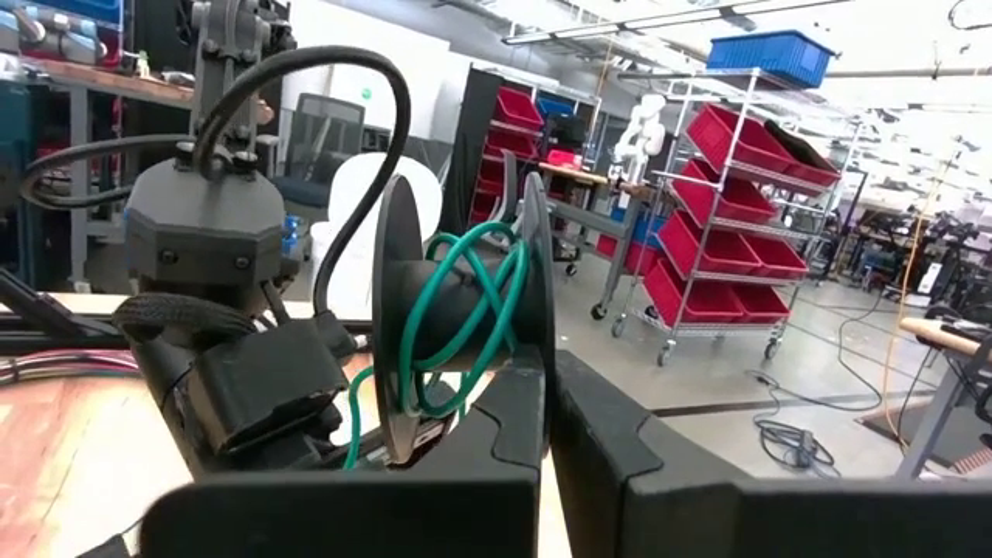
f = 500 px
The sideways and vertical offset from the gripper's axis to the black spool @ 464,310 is 1.8 cm to the left and 0.9 cm up.
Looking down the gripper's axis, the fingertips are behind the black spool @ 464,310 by 0.9 cm.
